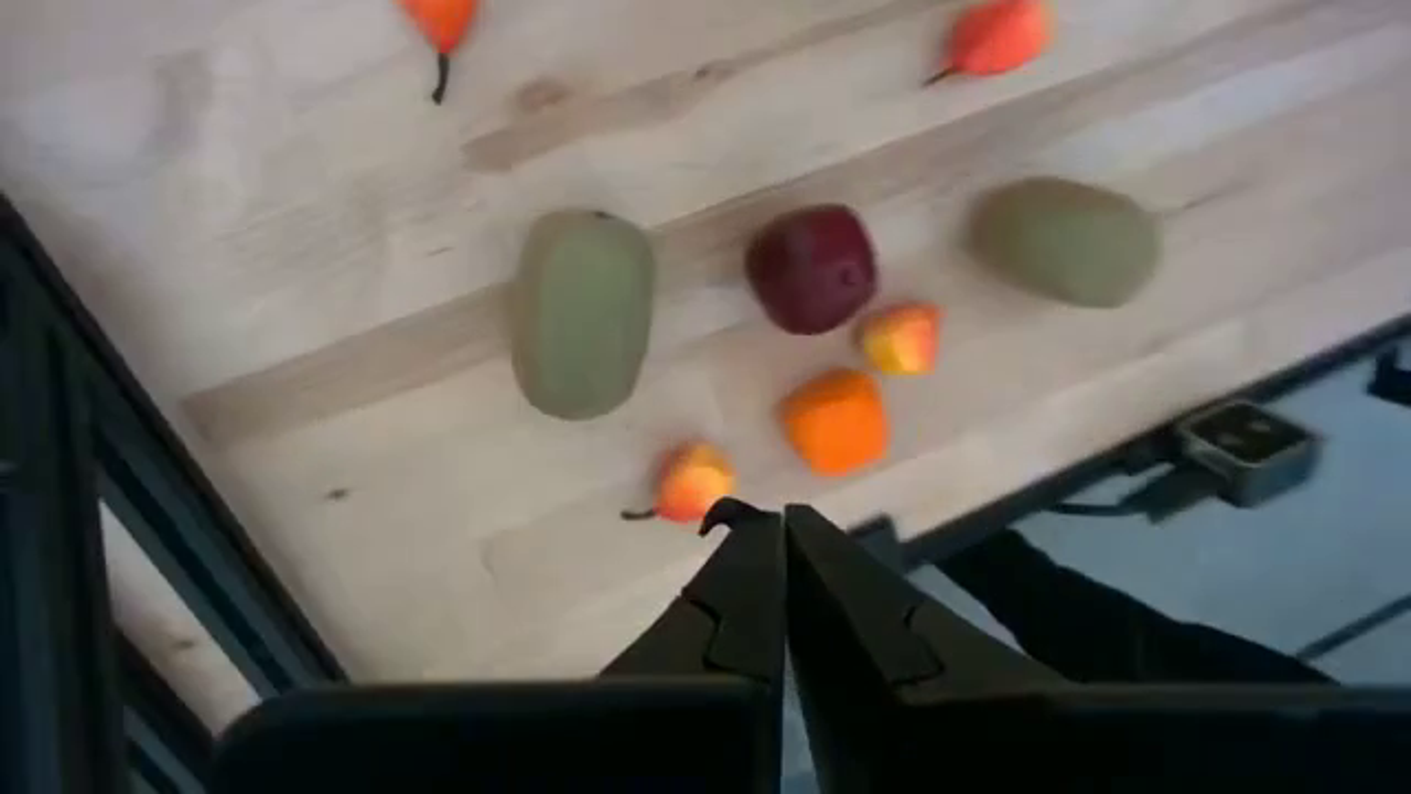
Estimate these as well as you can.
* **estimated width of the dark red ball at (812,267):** 4 centimetres
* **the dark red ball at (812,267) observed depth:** 24 centimetres
